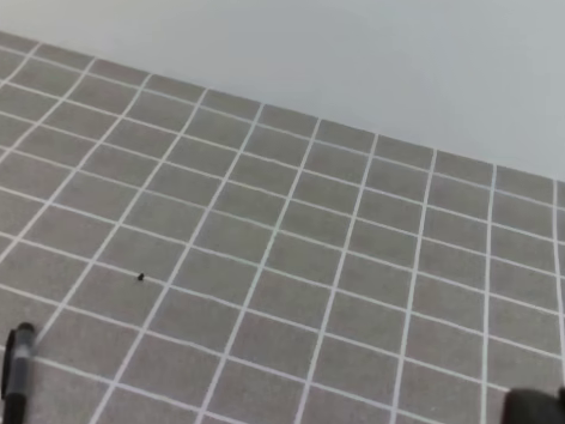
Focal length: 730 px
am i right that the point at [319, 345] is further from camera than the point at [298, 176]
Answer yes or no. no
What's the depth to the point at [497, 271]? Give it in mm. 619 millimeters or so.
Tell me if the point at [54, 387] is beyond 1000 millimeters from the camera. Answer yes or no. no
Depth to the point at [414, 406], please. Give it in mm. The camera is 483 millimeters from the point at [414, 406].
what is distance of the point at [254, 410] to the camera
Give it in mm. 448 millimeters, roughly.
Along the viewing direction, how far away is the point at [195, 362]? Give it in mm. 465 millimeters, roughly.
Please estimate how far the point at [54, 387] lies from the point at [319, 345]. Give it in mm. It's about 180 millimeters.
